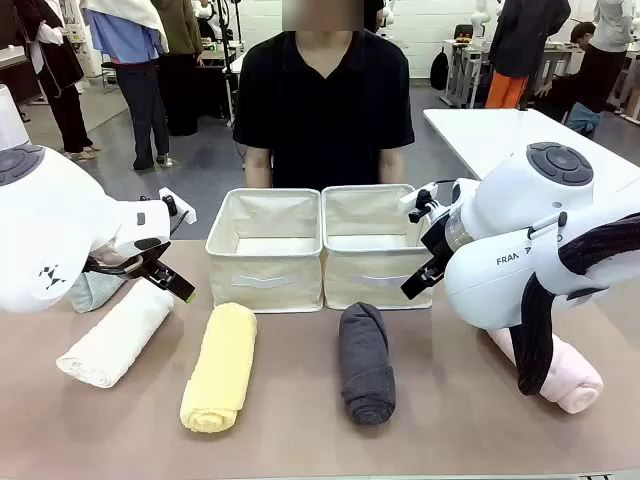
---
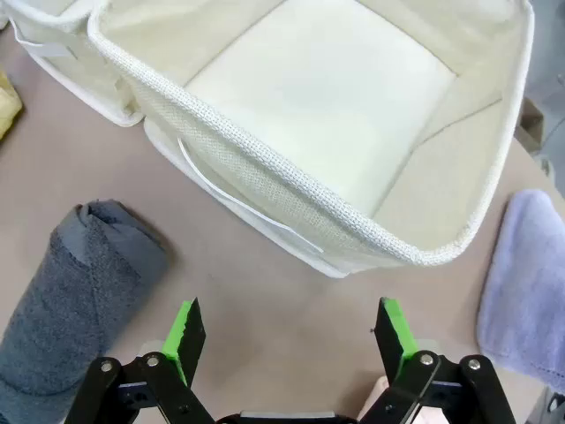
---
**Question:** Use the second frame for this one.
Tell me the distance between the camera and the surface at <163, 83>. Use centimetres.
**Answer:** Around 12.0 cm.

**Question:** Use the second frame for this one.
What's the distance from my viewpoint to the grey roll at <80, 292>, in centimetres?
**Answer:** Around 16.3 cm.

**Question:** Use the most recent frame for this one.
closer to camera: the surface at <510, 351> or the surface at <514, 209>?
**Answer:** The surface at <510, 351>.

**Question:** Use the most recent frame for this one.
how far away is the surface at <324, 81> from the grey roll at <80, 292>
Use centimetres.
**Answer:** Around 26.3 cm.

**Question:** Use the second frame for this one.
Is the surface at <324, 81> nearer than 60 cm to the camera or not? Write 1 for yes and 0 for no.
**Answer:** 1

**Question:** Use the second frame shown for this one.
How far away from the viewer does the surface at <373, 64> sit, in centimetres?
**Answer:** Around 29.2 cm.

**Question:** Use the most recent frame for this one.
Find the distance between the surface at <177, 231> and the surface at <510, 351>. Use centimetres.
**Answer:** Around 30.1 cm.

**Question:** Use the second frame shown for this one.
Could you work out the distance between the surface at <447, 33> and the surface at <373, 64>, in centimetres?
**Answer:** Around 9.2 cm.

